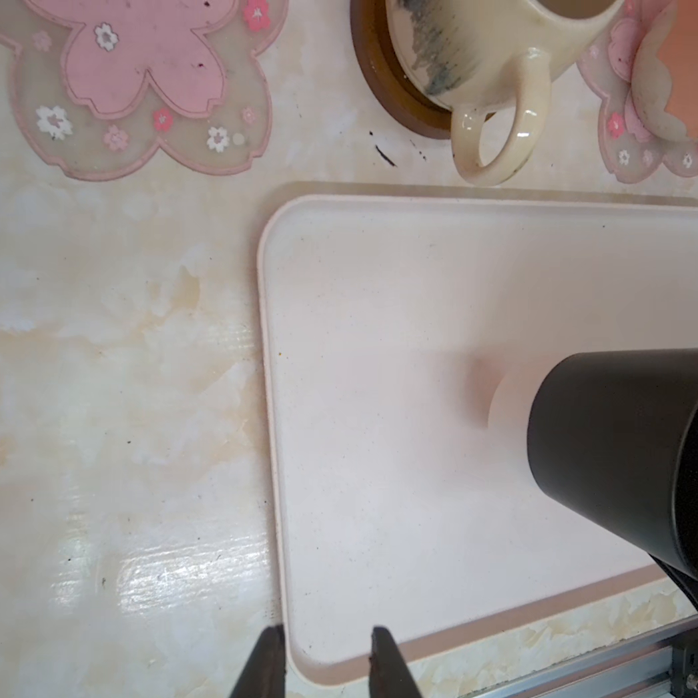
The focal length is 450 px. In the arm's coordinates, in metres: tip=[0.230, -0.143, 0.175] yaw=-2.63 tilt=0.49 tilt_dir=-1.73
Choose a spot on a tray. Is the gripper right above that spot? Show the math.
Tray: at (418, 293)
Where the gripper would land: (227, 463)
Gap right in the picture ≈ 0.115 m
Gap up in the picture ≈ 0.091 m
Picture right, in the arm's axes = (cos(yaw), sin(yaw)) = (cos(-2.63), sin(-2.63)) = (-0.872, -0.490)
Picture up, in the arm's axes = (-sin(yaw), cos(yaw)) = (0.490, -0.872)
Move = gap right · picture right + gap up · picture up = 0.115 · (-0.872, -0.490) + 0.091 · (0.490, -0.872) = (-0.056, -0.136) m
New position = tip + move = (0.230, -0.143) + (-0.056, -0.136) = (0.174, -0.279) m
Distance to move = √((-0.056)² + (-0.136)²) = 0.147 m
Lined up (within 0.02 m)? 0.147 ≥ 0.02, so no
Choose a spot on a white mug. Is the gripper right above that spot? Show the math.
White mug: at (484, 54)
Where the gripper would land: (227, 463)
Gap right in the picture ≈ 0.103 m
Gap up in the picture ≈ 0.178 m
Picture right, in the arm's axes = (cos(yaw), sin(yaw)) = (cos(-2.63), sin(-2.63)) = (-0.872, -0.490)
Picture up, in the arm's axes = (-sin(yaw), cos(yaw)) = (0.490, -0.872)
Move = gap right · picture right + gap up · picture up = 0.103 · (-0.872, -0.490) + 0.178 · (0.490, -0.872) = (-0.003, -0.206) m
New position = tip + move = (0.230, -0.143) + (-0.003, -0.206) = (0.227, -0.349) m
Distance to move = √((-0.003)² + (-0.206)²) = 0.206 m
Lined up (within 0.02 m)? 0.206 ≥ 0.02, so no
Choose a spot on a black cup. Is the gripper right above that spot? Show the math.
Black cup: at (662, 435)
Where the gripper would land: (227, 463)
Gap right in the picture ≈ 0.141 m
Gap up in the picture ≈ 0.030 m
Picture right, in the arm's axes = (cos(yaw), sin(yaw)) = (cos(-2.63), sin(-2.63)) = (-0.872, -0.490)
Picture up, in the arm's axes = (-sin(yaw), cos(yaw)) = (0.490, -0.872)
Move = gap right · picture right + gap up · picture up = 0.141 · (-0.872, -0.490) + 0.030 · (0.490, -0.872) = (-0.108, -0.095) m
New position = tip + move = (0.230, -0.143) + (-0.108, -0.095) = (0.122, -0.238) m
Distance to move = √((-0.108)² + (-0.095)²) = 0.144 m
Lined up (within 0.02 m)? 0.144 ≥ 0.02, so no
